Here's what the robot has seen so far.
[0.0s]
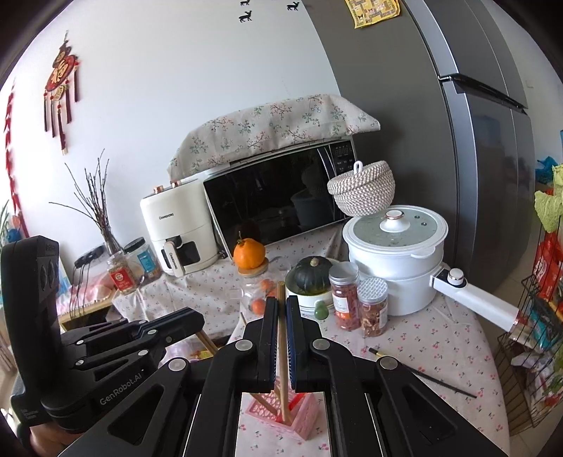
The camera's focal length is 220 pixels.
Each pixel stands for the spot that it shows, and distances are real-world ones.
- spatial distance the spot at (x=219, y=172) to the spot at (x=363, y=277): 45 cm
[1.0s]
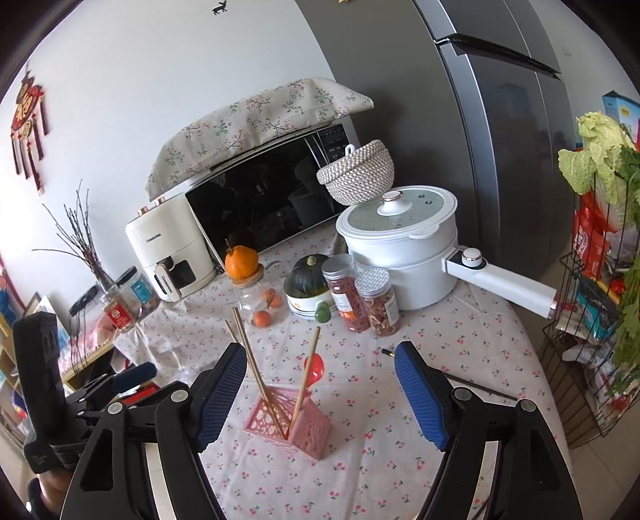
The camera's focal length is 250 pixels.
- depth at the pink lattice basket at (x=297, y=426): 25 cm
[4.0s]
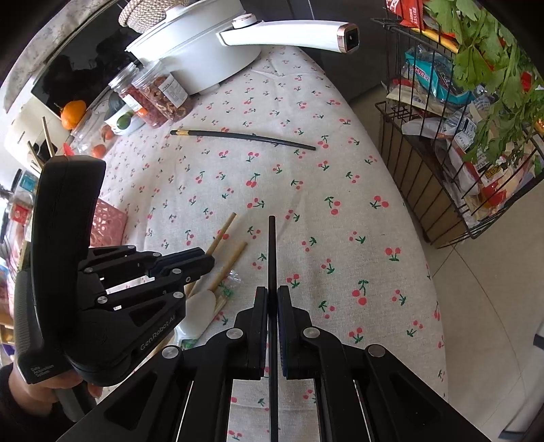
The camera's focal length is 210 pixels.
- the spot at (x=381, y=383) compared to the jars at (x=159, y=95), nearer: The spot at (x=381, y=383)
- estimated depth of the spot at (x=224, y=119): 26 cm
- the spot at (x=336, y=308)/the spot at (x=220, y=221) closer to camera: The spot at (x=336, y=308)
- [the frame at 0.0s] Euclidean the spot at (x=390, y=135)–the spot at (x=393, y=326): 61 cm
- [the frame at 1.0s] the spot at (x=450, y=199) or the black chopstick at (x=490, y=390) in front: The black chopstick at (x=490, y=390)
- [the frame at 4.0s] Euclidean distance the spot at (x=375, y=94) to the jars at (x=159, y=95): 71 cm
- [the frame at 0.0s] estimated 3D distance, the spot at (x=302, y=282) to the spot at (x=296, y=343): 42 cm
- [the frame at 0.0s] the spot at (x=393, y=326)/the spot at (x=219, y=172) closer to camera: The spot at (x=393, y=326)
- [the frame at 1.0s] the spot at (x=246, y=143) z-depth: 49 cm
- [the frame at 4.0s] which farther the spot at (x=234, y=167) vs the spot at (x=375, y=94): The spot at (x=375, y=94)
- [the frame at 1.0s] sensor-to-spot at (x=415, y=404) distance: 9 cm
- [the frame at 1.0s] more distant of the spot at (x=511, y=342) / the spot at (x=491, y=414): The spot at (x=511, y=342)
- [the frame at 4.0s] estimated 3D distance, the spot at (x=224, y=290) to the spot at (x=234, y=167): 14 cm
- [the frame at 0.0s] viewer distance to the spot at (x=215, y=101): 71 cm
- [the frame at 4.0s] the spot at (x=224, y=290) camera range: 18 cm
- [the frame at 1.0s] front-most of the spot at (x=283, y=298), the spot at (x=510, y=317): The spot at (x=510, y=317)
